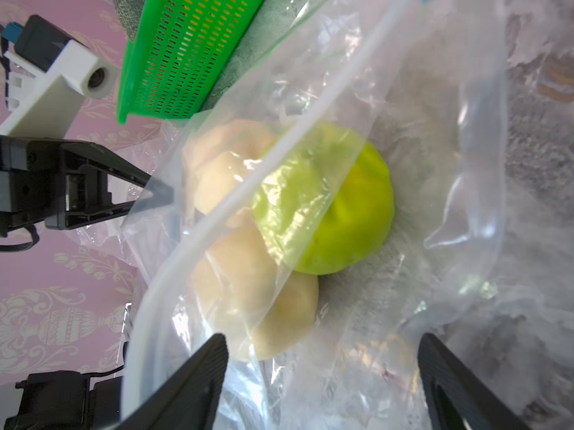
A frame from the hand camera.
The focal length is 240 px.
| the green fruit offset left or right of the gripper | 9 millimetres to the left |
| the green basket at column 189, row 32 offset left or right of the gripper | 153 millimetres to the left |
| the green fruit distance from viewpoint | 111 millimetres |
| the green basket offset from fingertips along pointing direction | 270 millimetres |
